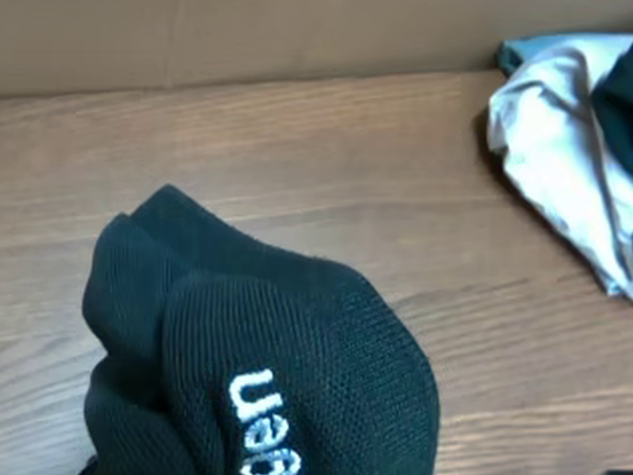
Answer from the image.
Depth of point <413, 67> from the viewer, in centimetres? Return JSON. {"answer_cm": 76.8}
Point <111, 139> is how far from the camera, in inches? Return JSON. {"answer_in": 24.9}
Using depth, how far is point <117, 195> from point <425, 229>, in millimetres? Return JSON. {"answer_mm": 309}
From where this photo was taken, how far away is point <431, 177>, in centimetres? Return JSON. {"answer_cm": 71.5}
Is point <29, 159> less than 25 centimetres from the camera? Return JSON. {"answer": false}
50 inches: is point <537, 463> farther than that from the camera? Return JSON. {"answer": false}
